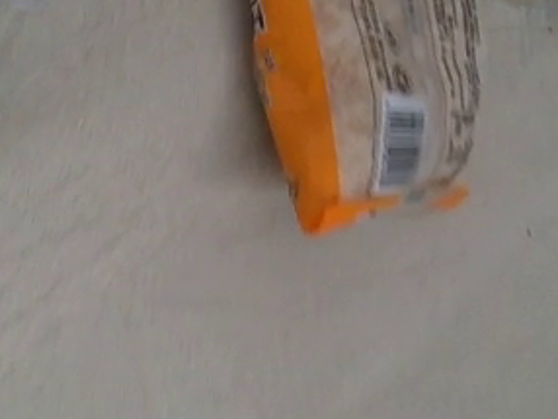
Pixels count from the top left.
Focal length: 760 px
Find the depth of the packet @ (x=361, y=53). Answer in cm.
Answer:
18.6 cm
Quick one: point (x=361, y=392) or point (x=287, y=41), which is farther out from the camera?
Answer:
Point (x=361, y=392)
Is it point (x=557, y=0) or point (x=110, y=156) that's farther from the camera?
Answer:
Point (x=557, y=0)
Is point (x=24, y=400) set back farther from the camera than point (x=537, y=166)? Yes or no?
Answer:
No
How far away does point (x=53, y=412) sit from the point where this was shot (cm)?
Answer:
16.0 cm
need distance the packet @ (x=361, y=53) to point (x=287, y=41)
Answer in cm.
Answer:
1.8 cm
